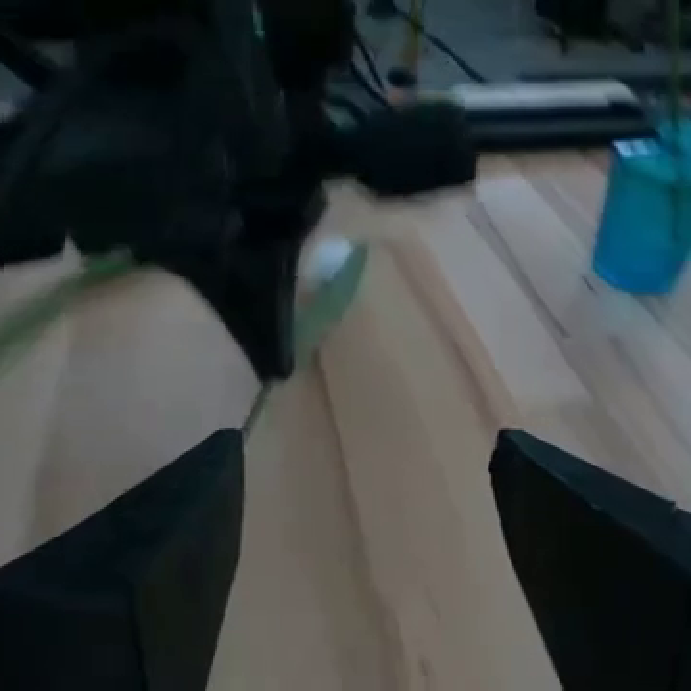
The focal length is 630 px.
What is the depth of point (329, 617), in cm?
22.9
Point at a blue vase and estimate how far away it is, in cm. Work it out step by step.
Pixel: (670, 179)
Edges: (652, 292), (684, 122)
Span in pixels = √((684 - 652)² + (292 - 122)²) = 173 px
True span ≈ 10.1 cm
Depth = focal length × true span / span in pixels = 630 × 10.1 / 173 = 36.8 cm
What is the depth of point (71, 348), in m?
0.344
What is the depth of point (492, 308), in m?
0.379
